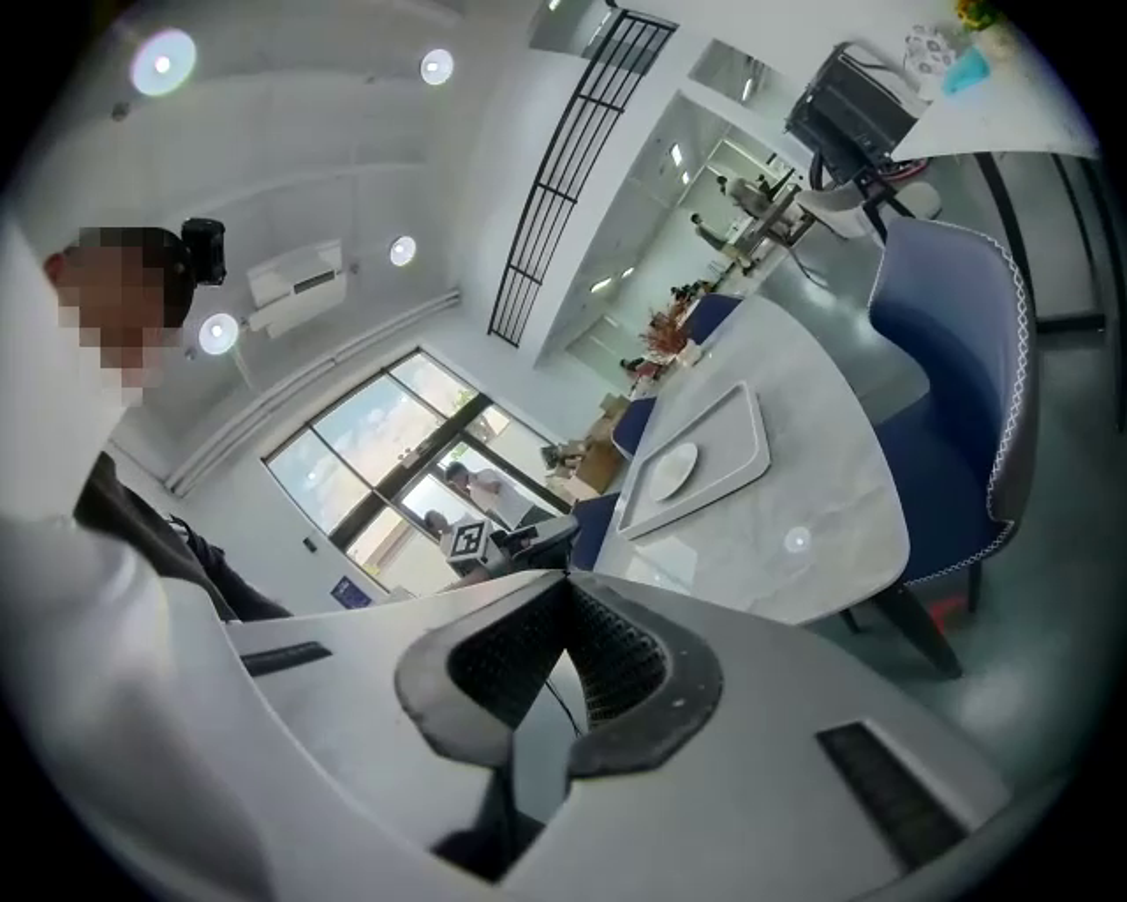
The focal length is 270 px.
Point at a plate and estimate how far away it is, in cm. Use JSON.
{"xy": [677, 467], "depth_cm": 56.5}
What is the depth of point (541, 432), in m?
4.782
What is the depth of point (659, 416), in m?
1.017
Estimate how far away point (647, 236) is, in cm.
467.2
